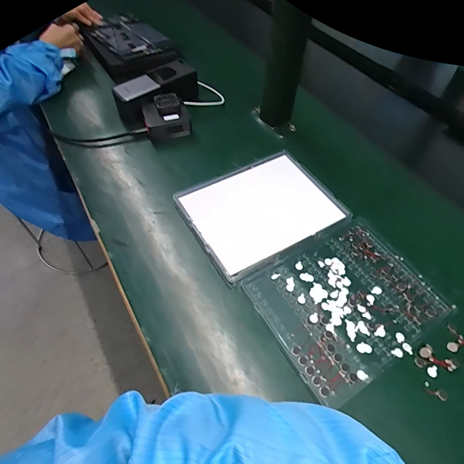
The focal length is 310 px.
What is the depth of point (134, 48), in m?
0.701
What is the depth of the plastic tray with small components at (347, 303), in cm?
37.9
